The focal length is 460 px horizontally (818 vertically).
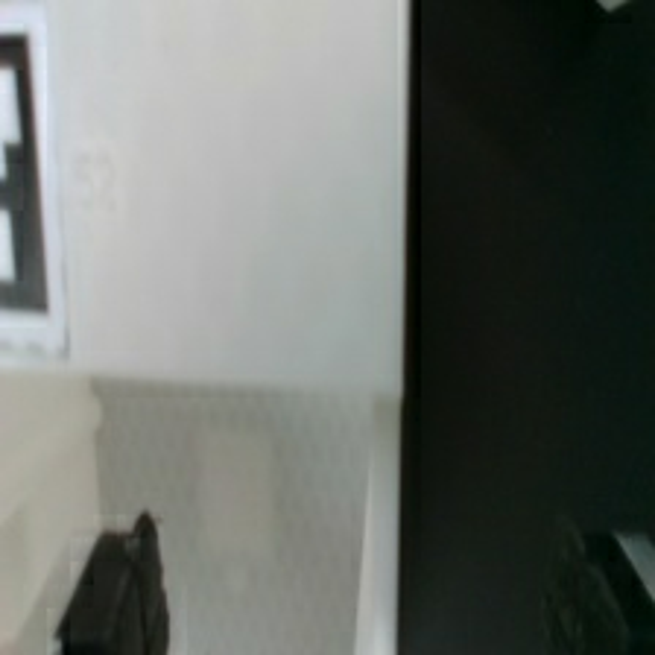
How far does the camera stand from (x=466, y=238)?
14.9 centimetres

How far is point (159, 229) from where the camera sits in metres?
0.058

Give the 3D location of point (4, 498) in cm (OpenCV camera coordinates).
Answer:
(-9.3, 2.8, 13.1)

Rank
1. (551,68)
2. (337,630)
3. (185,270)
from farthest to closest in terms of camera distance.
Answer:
(337,630)
(551,68)
(185,270)

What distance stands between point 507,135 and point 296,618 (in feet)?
0.391

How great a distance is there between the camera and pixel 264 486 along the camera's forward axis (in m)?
0.167

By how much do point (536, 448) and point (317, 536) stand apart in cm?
7.7

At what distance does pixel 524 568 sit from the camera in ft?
0.525

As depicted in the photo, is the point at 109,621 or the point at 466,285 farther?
the point at 466,285

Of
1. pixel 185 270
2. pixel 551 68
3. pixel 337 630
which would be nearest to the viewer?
pixel 185 270

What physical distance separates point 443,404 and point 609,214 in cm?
6.1

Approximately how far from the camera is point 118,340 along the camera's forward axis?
0.061 meters

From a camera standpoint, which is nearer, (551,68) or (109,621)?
(109,621)

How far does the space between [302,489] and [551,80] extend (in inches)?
4.34

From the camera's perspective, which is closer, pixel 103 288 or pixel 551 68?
pixel 103 288

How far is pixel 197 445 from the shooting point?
6.61 inches

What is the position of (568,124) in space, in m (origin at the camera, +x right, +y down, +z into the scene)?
(0.072, -0.034, 0.141)

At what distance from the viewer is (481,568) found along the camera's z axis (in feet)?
0.531

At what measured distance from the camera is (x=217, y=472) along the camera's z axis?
168 millimetres

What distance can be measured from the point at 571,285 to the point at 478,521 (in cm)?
5.4

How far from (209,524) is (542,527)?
118 millimetres

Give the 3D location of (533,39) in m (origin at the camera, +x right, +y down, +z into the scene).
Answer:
(0.061, -0.048, 0.140)

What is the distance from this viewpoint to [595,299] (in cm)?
14.7
